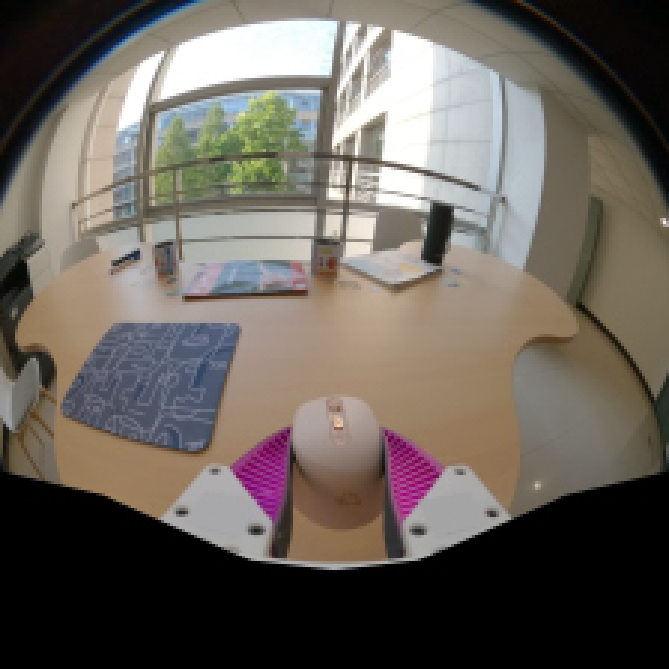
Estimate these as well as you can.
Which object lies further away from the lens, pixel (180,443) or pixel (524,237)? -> pixel (524,237)
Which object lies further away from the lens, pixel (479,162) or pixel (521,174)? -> pixel (479,162)
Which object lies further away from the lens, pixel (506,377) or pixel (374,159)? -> pixel (374,159)
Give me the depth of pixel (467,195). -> approx. 6.1 ft
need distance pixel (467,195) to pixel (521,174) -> approx. 2.0 ft
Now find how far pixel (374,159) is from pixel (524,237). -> approx. 4.4 ft
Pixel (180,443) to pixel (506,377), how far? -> approx. 1.6 ft
